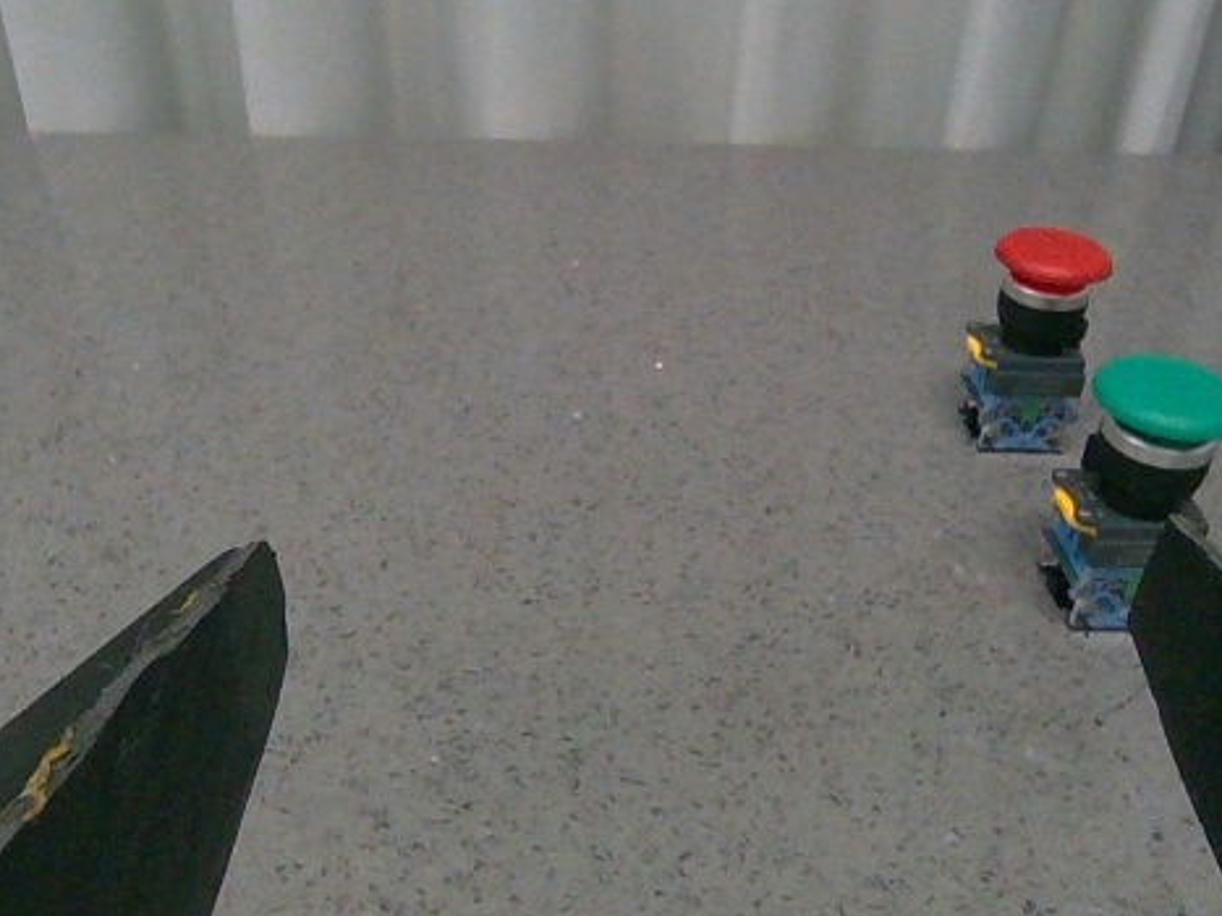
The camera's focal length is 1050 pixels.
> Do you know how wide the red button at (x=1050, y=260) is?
3.6 centimetres
